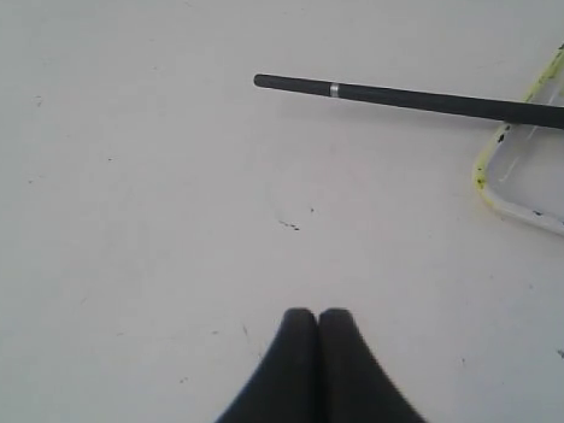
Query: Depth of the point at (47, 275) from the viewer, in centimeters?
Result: 33.3 centimeters
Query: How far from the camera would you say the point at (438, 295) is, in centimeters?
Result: 27.7 centimeters
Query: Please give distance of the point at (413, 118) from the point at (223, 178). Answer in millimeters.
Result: 127 millimeters
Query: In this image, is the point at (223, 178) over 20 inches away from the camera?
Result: no
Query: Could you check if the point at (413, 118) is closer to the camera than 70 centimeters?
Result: yes
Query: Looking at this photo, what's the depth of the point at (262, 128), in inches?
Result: 15.7 inches
